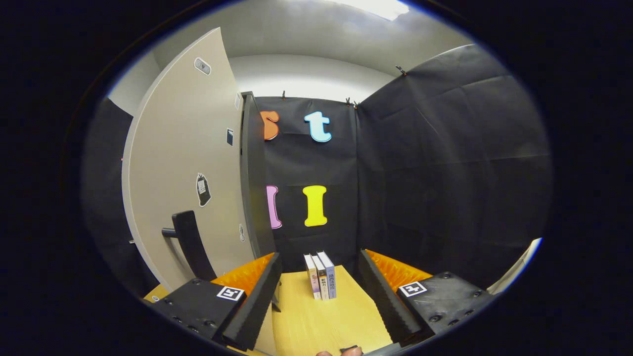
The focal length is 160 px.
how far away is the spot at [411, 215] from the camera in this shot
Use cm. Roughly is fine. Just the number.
67

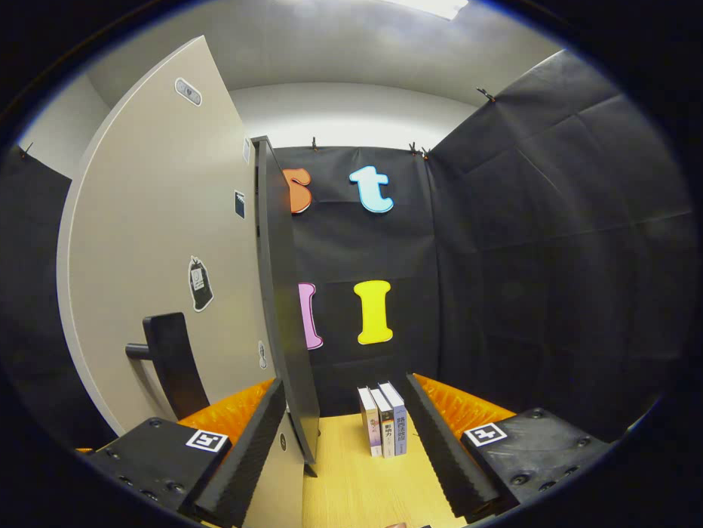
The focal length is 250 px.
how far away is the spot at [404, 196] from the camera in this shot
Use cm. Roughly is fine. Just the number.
111

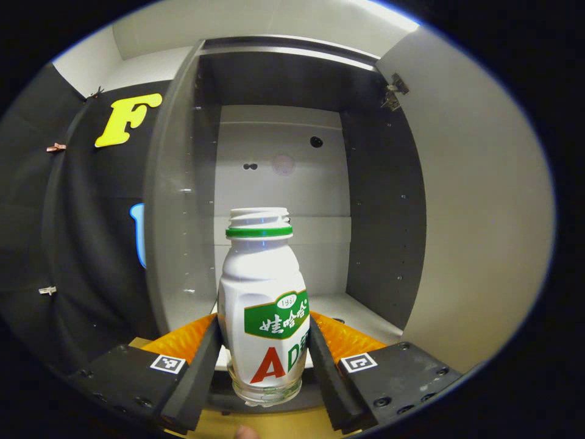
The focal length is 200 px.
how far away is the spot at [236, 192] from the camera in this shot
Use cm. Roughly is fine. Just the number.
33

